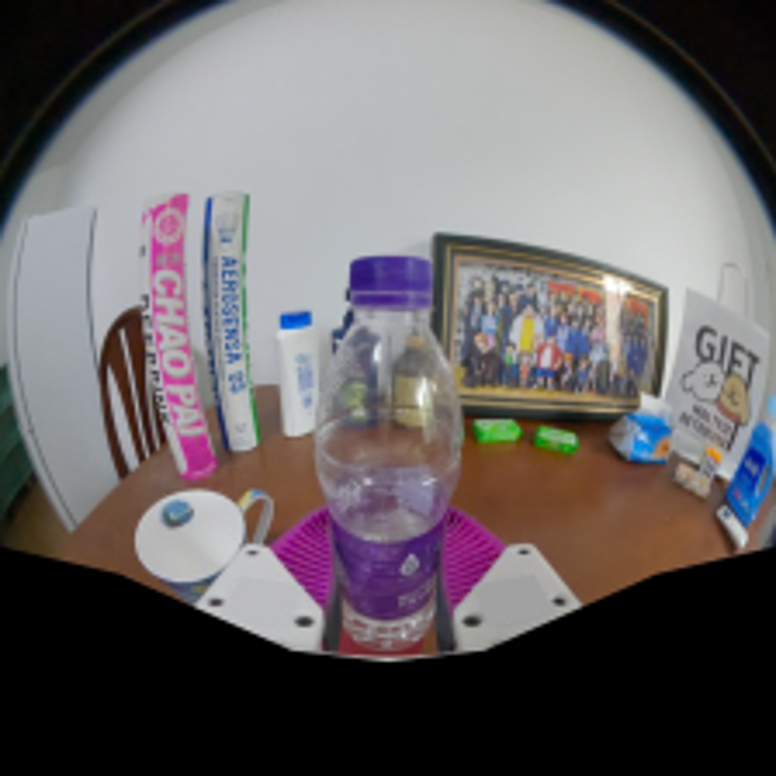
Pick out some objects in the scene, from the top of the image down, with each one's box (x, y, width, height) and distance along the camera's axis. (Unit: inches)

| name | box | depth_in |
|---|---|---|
| pink shuttlecock tube | [139, 194, 79, 288] | 10.0 |
| framed group photo | [433, 232, 236, 187] | 21.4 |
| white bottle | [277, 312, 42, 124] | 17.3 |
| green packet | [471, 419, 52, 24] | 19.5 |
| green packet | [534, 426, 45, 28] | 18.4 |
| white mug | [135, 488, 139, 115] | 7.2 |

